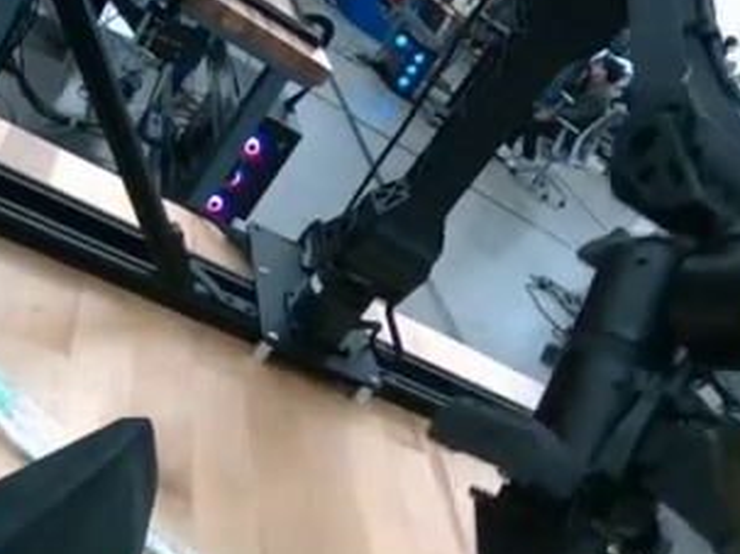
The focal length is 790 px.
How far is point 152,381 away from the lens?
1.847ft

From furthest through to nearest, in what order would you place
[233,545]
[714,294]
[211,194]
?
[211,194], [233,545], [714,294]

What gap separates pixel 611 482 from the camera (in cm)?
32.9

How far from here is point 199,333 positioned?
649 mm

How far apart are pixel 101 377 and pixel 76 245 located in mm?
129

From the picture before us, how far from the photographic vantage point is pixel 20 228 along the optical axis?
1.957 feet

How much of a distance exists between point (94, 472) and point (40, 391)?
44.6 centimetres

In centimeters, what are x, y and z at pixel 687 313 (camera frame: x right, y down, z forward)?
(13.7, 1.6, 34.2)

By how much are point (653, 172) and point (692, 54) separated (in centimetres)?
9.2

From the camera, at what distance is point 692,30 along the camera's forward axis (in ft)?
1.46

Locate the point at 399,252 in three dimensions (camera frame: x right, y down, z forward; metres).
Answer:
(0.024, -0.019, 0.660)

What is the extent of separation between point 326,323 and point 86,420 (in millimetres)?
254

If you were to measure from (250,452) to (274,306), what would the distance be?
6.96 inches

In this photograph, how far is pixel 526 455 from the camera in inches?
12.13

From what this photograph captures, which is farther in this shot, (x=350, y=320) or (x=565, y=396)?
(x=350, y=320)

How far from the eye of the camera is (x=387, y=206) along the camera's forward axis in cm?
65.1

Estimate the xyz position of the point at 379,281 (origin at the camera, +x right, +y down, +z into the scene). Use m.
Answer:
(0.008, 0.005, 0.681)

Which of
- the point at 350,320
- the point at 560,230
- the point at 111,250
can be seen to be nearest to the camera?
the point at 111,250

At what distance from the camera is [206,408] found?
57.6 cm

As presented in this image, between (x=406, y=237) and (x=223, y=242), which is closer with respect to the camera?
(x=406, y=237)

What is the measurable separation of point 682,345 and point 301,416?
0.36 meters

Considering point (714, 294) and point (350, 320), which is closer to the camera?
point (714, 294)

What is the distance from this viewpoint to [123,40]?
2962mm
